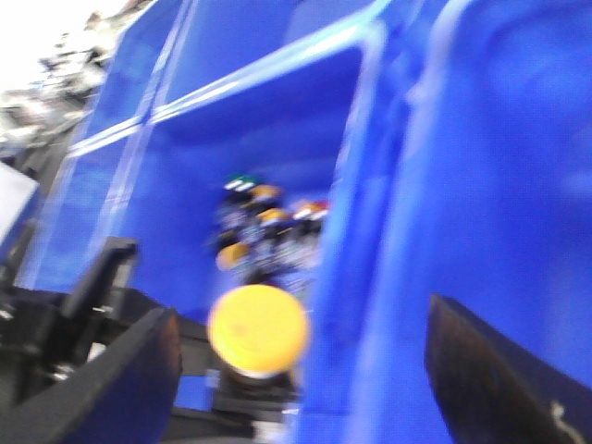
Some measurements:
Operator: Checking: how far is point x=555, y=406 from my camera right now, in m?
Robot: ~0.068 meters
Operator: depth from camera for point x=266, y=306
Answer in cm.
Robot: ~18.6 centimeters
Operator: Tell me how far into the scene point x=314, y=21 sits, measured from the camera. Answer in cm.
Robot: ~70.5 centimeters
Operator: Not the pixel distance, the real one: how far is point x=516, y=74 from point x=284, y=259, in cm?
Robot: ~30.9 centimeters
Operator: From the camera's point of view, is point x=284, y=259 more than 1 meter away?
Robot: nope
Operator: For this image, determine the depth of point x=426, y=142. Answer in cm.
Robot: ~24.3 centimeters
